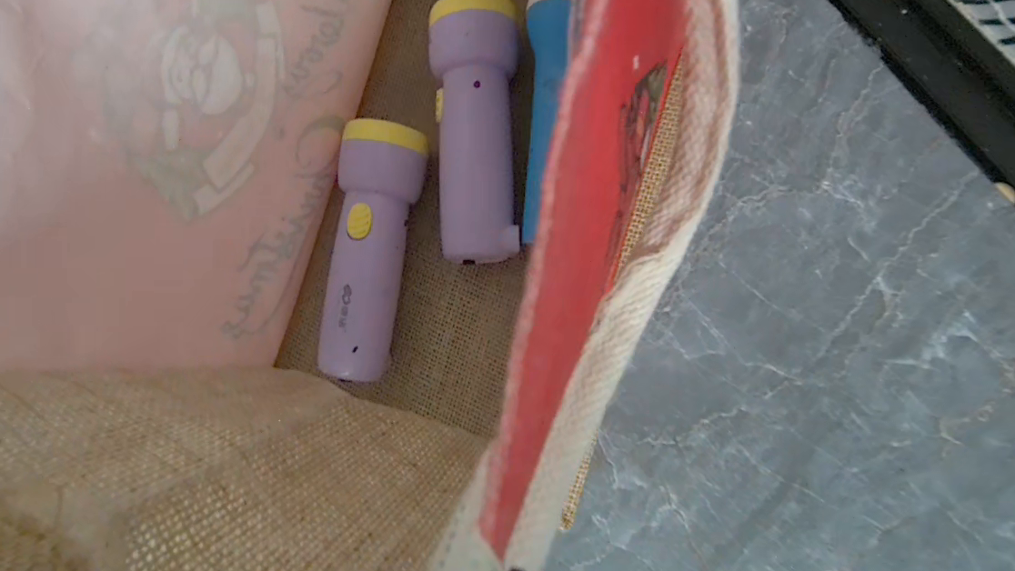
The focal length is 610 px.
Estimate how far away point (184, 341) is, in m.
0.250
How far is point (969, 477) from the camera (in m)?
0.240
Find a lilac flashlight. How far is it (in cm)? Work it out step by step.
Position in the image: (380, 172)
Edge pixels: (333, 246), (403, 254)
Span in the image = √((403 − 333)² + (254 − 246)²) = 70 px
True span ≈ 3.3 cm
Depth = focal length × true span / span in the image = 610 × 3.3 / 70 = 28.8 cm
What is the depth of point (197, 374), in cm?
24.6
